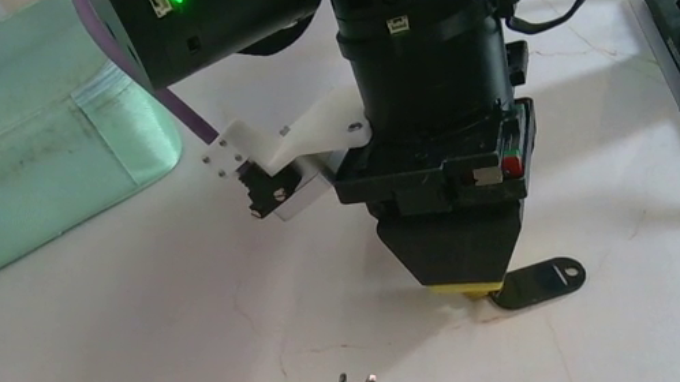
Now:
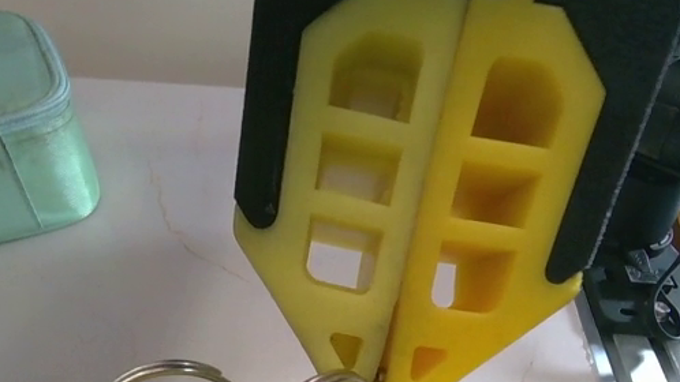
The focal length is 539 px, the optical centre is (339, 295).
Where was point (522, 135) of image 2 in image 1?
moved
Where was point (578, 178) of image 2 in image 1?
moved
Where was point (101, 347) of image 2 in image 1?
[210, 280]
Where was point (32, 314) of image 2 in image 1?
[147, 263]
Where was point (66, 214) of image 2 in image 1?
[156, 168]
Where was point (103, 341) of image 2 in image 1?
[210, 275]
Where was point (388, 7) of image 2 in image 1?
out of view
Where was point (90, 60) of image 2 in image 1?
hidden
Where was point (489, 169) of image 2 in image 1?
moved
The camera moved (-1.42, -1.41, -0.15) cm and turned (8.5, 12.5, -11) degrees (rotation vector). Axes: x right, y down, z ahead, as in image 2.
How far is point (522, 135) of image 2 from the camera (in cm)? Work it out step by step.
In image 1: it moved, so can't triangulate
Estimated depth ≈ 7.8 cm
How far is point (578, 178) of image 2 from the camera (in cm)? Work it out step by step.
In image 1: it moved, so can't triangulate
Estimated depth ≈ 7.3 cm
